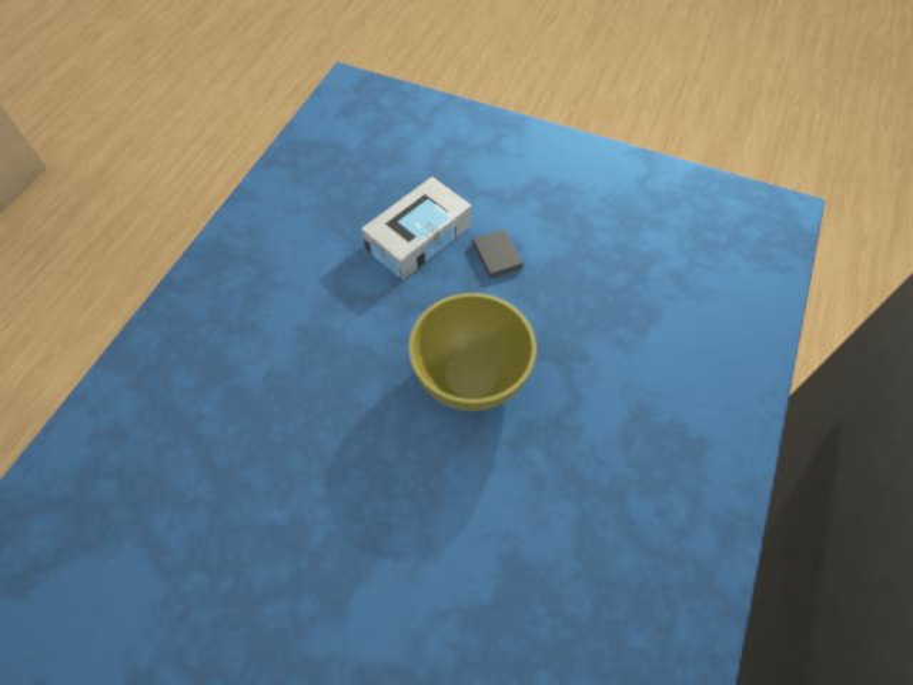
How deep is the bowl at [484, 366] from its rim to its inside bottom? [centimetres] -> 6.6
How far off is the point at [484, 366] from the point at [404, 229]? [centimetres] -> 20.3
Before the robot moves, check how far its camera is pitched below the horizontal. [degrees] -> 59
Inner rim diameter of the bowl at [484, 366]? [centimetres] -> 12.7
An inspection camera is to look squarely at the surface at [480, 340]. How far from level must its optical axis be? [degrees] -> 45
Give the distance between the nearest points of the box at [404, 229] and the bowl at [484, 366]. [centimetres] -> 9.3
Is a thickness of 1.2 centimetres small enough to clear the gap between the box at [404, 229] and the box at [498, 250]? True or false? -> true
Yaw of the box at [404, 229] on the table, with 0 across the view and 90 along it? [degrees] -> 46
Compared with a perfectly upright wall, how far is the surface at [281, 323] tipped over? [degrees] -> 90
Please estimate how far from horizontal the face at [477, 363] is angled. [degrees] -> 0
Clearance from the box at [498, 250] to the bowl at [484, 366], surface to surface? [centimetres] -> 7.9
